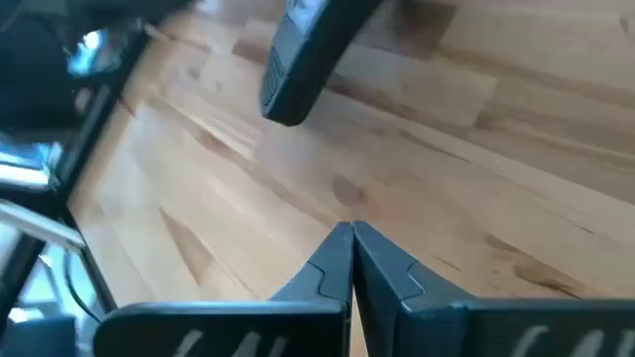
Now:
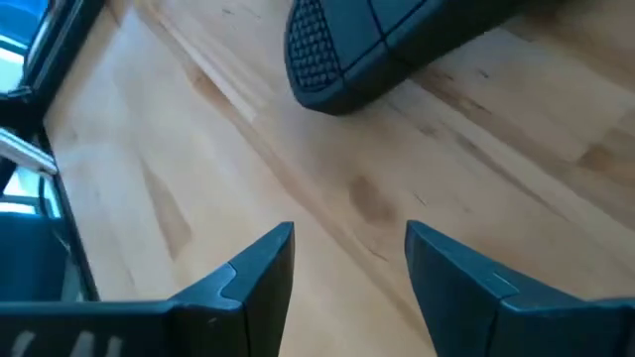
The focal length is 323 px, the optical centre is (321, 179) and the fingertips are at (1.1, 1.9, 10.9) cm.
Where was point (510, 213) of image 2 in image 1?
[443, 172]
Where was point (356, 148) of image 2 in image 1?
[329, 155]
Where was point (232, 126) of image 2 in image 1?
[236, 166]
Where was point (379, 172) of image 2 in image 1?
[348, 167]
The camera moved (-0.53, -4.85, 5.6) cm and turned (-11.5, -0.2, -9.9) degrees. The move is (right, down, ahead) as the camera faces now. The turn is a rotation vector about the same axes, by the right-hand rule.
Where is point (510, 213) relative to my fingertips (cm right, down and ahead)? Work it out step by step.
In image 1: (443, 172)
Lens distortion: small
Corrected for the turn = (443, 172) rotated by (11.5, 0.2, 9.9) degrees = (452, 128)
Parallax in y = 128 - 213 = -85 px
Pixels from centre = 128 - 179 = -51 px
Depth = (focal length * move down - pixels from centre * move ahead) / parallax = (323 * (-4.85) - (-51) * 5.6) / (-85) = (-1566.55 - (-285.6)) / (-85) = -1280.95 / (-85) = 15.1 cm
Right of the camera = (x - centre x) * depth / focal length = (510 - 321) * 15.1 / 323 = 8.8 cm
Down from the camera = (y - centre y) * depth / focal length = (213 - 179) * 15.1 / 323 = 1.6 cm
From the fingertips = (right, down, depth) - fingertips = (8.8, 1.6, 15.1) - (1.1, 1.9, 10.9) = (7.7, -0.3, 4.2) cm
Would the fingertips close on that exact spot? no
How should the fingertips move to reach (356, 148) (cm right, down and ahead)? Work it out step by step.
In image 1: (329, 155)
Lens distortion: small
Corrected for the turn = (329, 155) rotated by (11.5, 0.2, 9.9) degrees = (340, 90)
Parallax in y = 90 - 148 = -58 px
Pixels from centre = 90 - 179 = -89 px
Depth = (focal length * move down - pixels from centre * move ahead) / parallax = (323 * (-4.85) - (-89) * 5.6) / (-58) = (-1566.55 - (-498.4)) / (-58) = -1068.15 / (-58) = 18.4 cm
Right of the camera = (x - centre x) * depth / focal length = (356 - 321) * 18.4 / 323 = 2.0 cm
Down from the camera = (y - centre y) * depth / focal length = (148 - 179) * 18.4 / 323 = -1.8 cm
From the fingertips = (right, down, depth) - fingertips = (2.0, -1.8, 18.4) - (1.1, 1.9, 10.9) = (0.9, -3.7, 7.5) cm
Would the fingertips close on that exact spot? no
